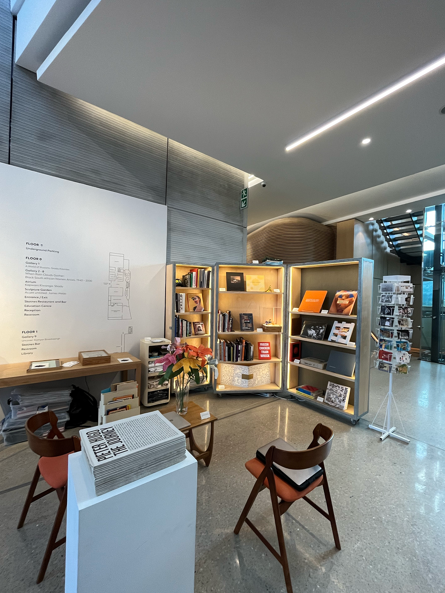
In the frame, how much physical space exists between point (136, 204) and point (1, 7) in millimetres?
2441

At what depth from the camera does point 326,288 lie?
4181 mm

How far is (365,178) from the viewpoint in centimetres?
481

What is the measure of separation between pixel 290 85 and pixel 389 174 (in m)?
2.78

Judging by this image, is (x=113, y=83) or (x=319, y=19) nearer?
(x=319, y=19)

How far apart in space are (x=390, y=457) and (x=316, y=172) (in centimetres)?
430

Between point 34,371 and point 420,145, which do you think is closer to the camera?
point 34,371

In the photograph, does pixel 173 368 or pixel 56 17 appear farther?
pixel 56 17

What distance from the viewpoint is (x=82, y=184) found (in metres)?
3.67

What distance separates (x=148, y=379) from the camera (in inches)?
153

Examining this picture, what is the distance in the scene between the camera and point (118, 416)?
2.05 metres

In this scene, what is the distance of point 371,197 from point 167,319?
593 cm

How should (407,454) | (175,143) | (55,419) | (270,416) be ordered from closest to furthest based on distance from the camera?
(55,419)
(407,454)
(270,416)
(175,143)

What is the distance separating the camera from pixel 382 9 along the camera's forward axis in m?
2.09

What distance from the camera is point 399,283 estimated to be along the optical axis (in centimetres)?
330

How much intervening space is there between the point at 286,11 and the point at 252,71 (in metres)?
0.59

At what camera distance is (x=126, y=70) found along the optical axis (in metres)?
2.78

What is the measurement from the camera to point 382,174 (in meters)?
4.66

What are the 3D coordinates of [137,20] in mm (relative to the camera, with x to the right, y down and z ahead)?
(-701, -2288, 2288)

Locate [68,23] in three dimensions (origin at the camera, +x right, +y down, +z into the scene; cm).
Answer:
(-151, -266, 269)

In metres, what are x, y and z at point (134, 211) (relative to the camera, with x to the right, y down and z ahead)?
(-1.33, -1.28, 4.14)

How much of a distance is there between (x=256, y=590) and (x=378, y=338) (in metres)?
2.91

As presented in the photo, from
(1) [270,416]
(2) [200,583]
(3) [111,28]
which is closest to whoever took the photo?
(2) [200,583]
